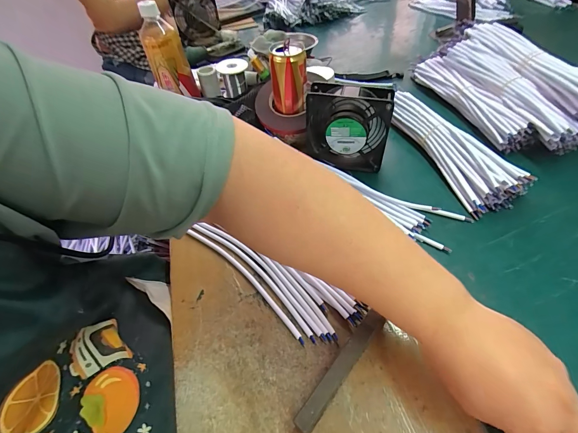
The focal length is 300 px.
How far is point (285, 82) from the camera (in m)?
0.449
